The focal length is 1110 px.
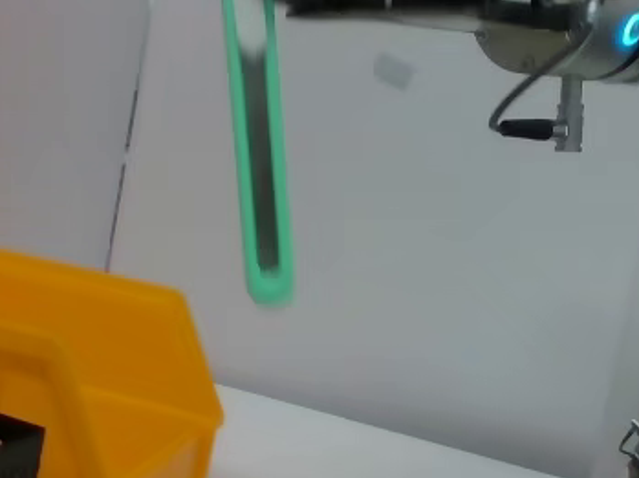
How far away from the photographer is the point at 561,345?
2.720ft

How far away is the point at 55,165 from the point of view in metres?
0.79

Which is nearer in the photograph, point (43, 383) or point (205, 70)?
point (43, 383)

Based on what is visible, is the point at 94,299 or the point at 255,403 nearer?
the point at 94,299

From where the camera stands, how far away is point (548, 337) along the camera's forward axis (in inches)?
32.68

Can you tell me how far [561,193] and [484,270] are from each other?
8.0 cm

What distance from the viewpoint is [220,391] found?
854 millimetres

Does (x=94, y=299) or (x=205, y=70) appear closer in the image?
(x=94, y=299)

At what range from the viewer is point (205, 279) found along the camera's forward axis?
0.88 m

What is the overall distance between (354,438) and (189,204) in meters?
0.23

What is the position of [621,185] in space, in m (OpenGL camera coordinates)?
(0.220, 0.039, -0.811)

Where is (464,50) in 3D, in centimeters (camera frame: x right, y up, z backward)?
(10.7, 14.0, -82.1)

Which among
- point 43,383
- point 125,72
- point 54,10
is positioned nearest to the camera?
point 43,383

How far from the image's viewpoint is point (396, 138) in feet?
2.75

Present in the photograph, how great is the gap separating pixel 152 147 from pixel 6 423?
51.7 cm

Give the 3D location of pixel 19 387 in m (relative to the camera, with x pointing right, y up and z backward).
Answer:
(-0.121, -0.060, -0.455)

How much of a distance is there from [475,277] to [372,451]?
0.515ft

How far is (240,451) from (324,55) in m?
0.31

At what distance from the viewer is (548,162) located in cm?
81.8

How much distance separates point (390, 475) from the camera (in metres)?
0.73

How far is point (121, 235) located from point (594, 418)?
0.39 meters

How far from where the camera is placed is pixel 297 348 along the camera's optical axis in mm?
868

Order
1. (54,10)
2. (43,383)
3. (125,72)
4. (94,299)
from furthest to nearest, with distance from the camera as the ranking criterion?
(125,72) > (54,10) > (94,299) > (43,383)
